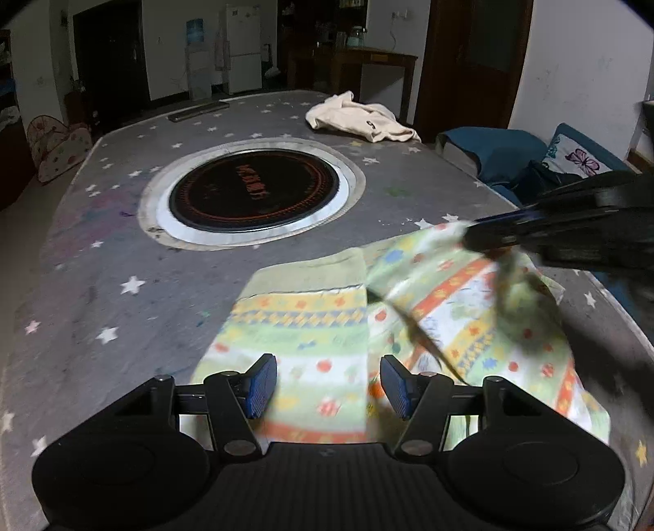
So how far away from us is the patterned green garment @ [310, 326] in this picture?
19.8 cm
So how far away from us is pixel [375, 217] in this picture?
33.7 cm
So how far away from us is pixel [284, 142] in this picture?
49.2 cm
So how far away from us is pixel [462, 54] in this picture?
166.6 cm
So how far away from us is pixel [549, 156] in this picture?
113.3 cm
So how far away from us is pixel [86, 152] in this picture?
214.8 cm
